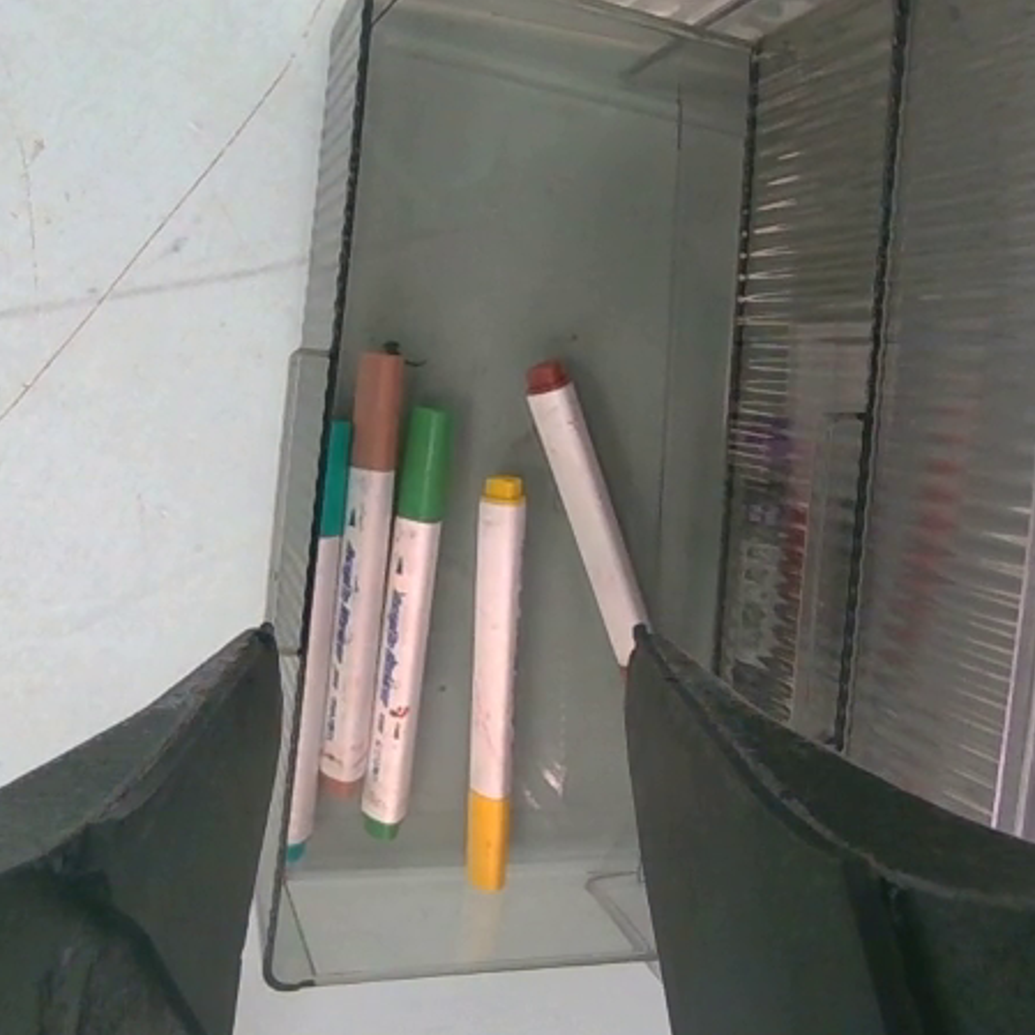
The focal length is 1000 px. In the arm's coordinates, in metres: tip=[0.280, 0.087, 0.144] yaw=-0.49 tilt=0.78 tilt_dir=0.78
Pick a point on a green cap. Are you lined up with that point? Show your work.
Green cap: pixel (429, 436)
Spot straight below the gripper: (324, 532)
Gap right in the image ~ 0.028 m
Gap up in the image ~ 0.024 m
Image right, in the arm's axes = (cos(yaw), sin(yaw)) = (cos(-0.49), sin(-0.49)) = (0.882, -0.471)
Image up, in the arm's axes = (-sin(yaw), cos(yaw)) = (0.471, 0.882)
Move = gap right * image right + gap up * image up = 0.028 * (0.882, -0.471) + 0.024 * (0.471, 0.882) = (0.036, 0.008) m
Target = tip + move = (0.280, 0.087) + (0.036, 0.008) = (0.316, 0.095) m
Distance to move = sqrt(0.036**2 + 0.008**2) = 0.037 m
Lined up (within 0.02 m)? 0.037 >= 0.02, so no
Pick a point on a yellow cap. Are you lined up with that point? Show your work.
Yellow cap: pixel (485, 810)
Spot straight below the gripper: (324, 532)
Gap right in the image ~ 0.047 m
Gap up in the image ~ -0.086 m
Image right, in the arm's axes = (cos(yaw), sin(yaw)) = (cos(-0.49), sin(-0.49)) = (0.882, -0.471)
Image up, in the arm's axes = (-sin(yaw), cos(yaw)) = (0.471, 0.882)
Move = gap right * image right + gap up * image up = 0.047 * (0.882, -0.471) + (-0.086) * (0.471, 0.882) = (0.001, -0.098) m
Target = tip + move = (0.280, 0.087) + (0.001, -0.098) = (0.281, -0.011) m
Distance to move = sqrt(0.001**2 + (-0.098)**2) = 0.098 m
Lined up (within 0.02 m)? 0.098 >= 0.02, so no
